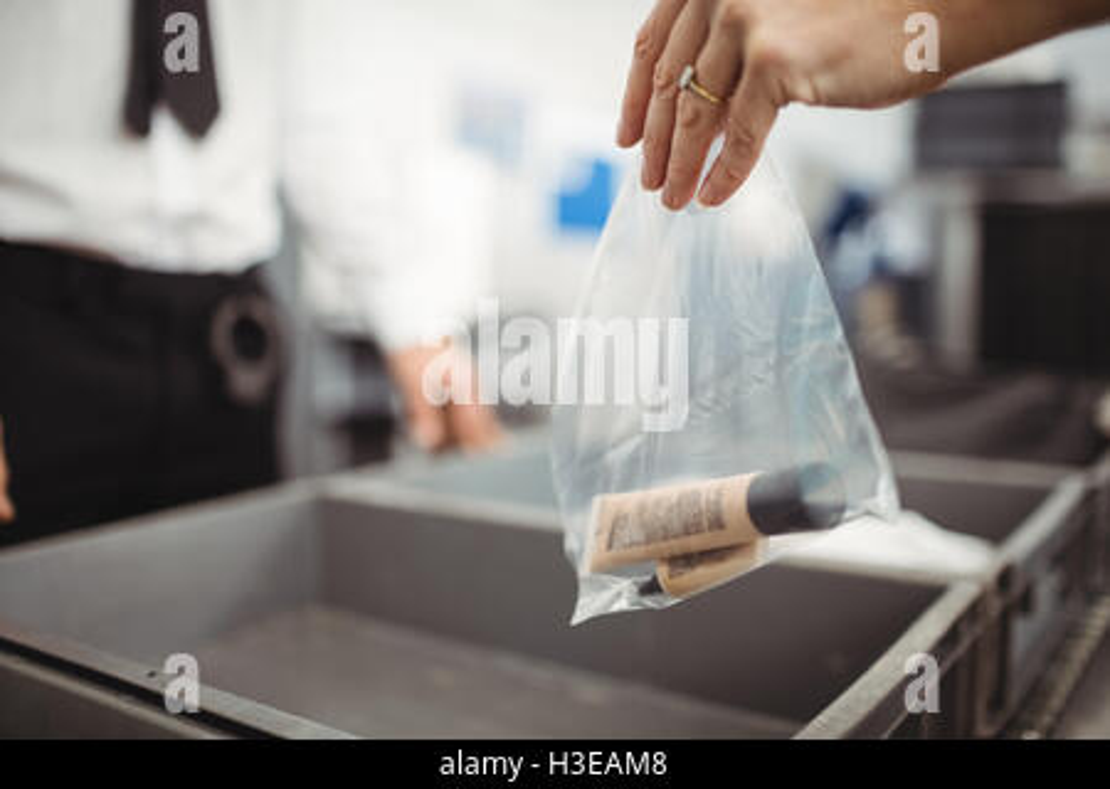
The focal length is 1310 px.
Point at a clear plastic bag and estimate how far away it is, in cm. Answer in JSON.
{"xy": [706, 403], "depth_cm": 58.8}
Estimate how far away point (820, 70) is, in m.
0.50
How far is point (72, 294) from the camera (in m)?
0.81
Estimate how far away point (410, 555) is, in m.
0.86
